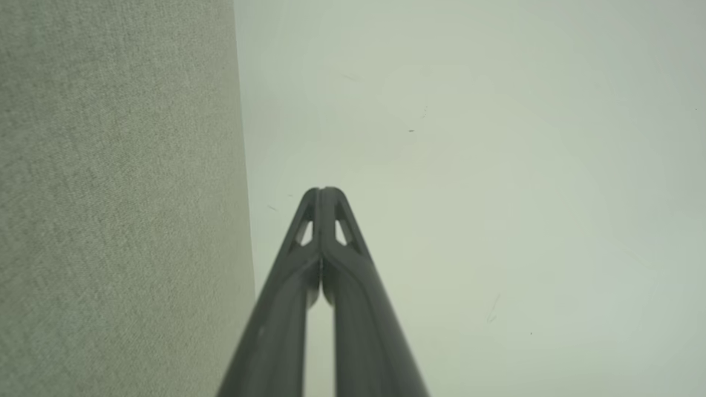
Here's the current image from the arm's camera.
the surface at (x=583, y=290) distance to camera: 76.9 centimetres.
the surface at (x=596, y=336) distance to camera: 82.2 centimetres.
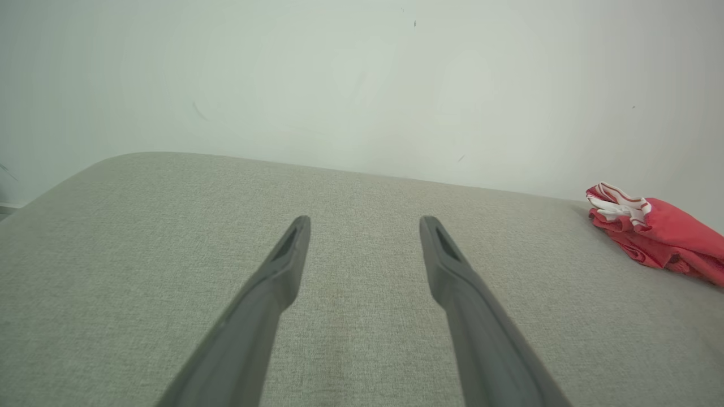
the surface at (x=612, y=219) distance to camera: 38.4 centimetres.
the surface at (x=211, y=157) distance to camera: 41.4 centimetres.
